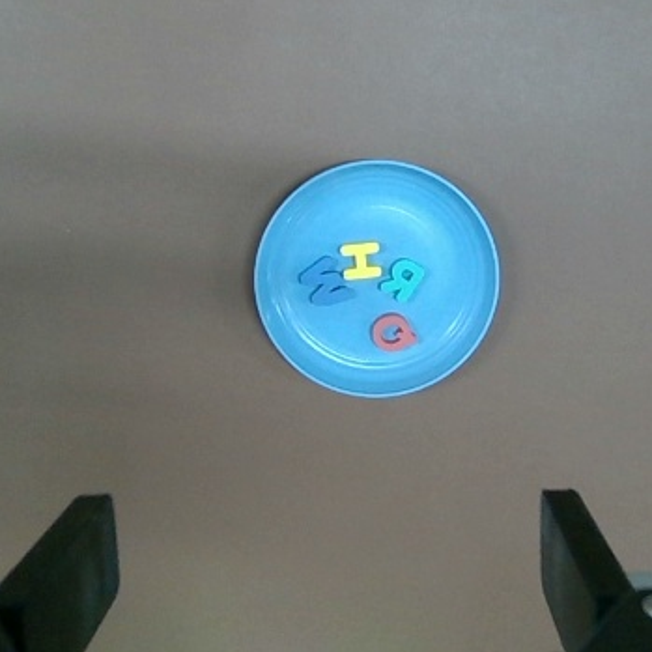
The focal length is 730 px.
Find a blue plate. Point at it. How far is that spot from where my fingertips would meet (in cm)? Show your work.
Where the fingertips would meet: pixel (330, 501), depth ≈ 16.4 cm
Blue plate: pixel (281, 311), depth ≈ 59.6 cm
Forward = object depth - fingertip depth = 59.6 - 16.4 = 43.2 cm
Right of the fingertips ≈ -6.9 cm
Down from the fingertips ≈ 0.0 cm
Total distance = √(forward² + right² + down²) = √(43.2² + (-6.9)² + 0.0²) = 43.7 cm
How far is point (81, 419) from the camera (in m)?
0.63
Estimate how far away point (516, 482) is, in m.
0.64
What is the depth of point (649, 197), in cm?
59.4
